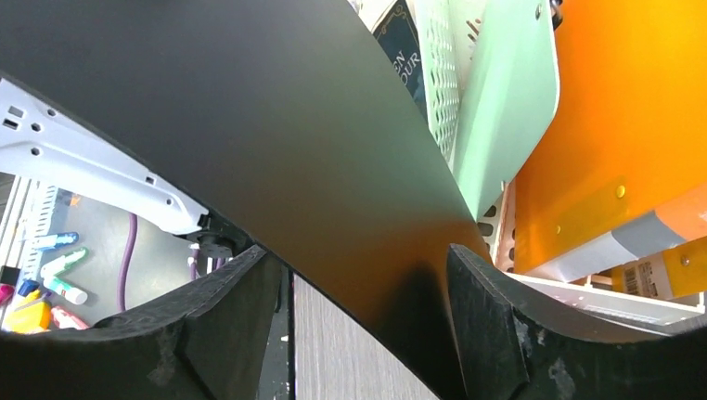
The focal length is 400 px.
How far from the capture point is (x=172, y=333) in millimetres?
71

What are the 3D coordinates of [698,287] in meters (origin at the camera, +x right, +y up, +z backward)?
(0.250, -0.063, -0.277)

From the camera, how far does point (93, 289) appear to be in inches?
24.75

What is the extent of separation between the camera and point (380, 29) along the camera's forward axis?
0.367 metres

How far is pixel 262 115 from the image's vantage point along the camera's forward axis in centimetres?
10.1

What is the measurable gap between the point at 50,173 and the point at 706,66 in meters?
0.437

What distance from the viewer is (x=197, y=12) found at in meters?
0.098

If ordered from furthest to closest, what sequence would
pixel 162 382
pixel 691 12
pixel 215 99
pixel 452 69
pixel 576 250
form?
pixel 452 69 → pixel 576 250 → pixel 691 12 → pixel 215 99 → pixel 162 382

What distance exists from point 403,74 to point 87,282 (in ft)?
1.902

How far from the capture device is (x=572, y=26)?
1.146ft

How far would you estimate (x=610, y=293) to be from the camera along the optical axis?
1.074 ft

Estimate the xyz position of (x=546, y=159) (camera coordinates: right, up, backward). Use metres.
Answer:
(0.187, 0.039, -0.379)

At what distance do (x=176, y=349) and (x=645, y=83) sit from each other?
27.9 cm

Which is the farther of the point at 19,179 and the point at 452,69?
the point at 19,179

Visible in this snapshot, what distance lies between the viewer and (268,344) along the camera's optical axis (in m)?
0.504

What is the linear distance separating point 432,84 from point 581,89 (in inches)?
5.06

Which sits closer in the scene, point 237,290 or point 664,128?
point 237,290

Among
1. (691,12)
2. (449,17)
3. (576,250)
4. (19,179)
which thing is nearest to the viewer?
(691,12)

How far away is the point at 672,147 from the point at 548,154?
174mm

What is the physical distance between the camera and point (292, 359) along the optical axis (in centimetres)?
48.9

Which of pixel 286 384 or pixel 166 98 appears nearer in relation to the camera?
pixel 166 98

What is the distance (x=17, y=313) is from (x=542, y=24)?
0.784 meters

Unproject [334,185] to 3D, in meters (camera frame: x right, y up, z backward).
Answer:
(-0.005, 0.004, -0.115)
